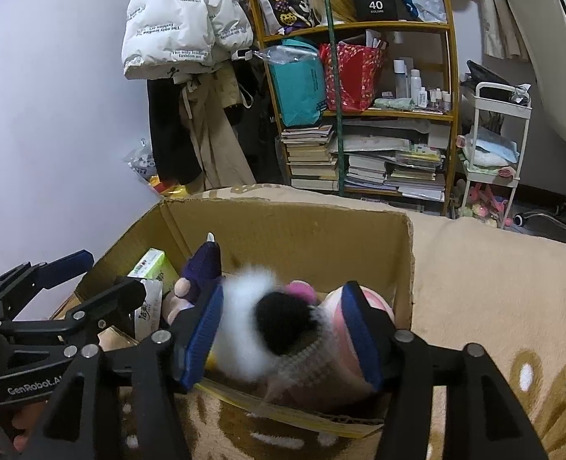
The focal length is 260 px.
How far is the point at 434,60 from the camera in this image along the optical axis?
0.741 meters

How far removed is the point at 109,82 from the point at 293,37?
32.39 inches

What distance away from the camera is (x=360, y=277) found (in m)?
0.225

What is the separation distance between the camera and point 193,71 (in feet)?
2.480

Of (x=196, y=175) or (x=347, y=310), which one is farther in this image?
(x=196, y=175)

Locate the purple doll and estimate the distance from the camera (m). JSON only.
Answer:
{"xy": [200, 267], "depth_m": 0.176}

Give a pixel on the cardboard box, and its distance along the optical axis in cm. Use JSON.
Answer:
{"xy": [296, 232], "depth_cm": 22.0}

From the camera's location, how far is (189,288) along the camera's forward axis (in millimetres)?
163

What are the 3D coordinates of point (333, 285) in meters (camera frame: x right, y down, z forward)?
(0.049, 0.055, 0.245)

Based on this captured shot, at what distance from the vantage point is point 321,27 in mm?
666

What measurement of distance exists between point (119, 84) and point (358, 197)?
1.195 meters

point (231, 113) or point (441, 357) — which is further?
point (231, 113)

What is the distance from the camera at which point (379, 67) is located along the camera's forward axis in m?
0.738

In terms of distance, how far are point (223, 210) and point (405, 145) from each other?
858 mm

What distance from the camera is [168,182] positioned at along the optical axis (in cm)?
101.1

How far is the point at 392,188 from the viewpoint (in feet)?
3.096

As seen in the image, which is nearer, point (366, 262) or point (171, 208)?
point (366, 262)

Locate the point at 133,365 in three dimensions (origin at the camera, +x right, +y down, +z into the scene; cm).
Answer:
(-4.8, 4.4, 6.4)

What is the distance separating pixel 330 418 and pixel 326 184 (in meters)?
1.013
